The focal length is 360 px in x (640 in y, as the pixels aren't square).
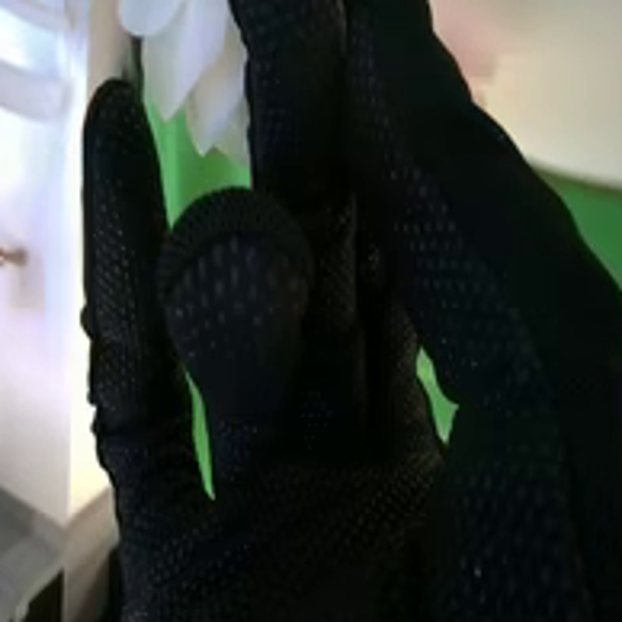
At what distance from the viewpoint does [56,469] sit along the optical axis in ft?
7.473

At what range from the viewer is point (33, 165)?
6.971ft

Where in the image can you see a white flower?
(190,36)

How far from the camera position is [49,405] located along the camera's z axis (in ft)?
7.360

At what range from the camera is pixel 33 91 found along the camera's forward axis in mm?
2022
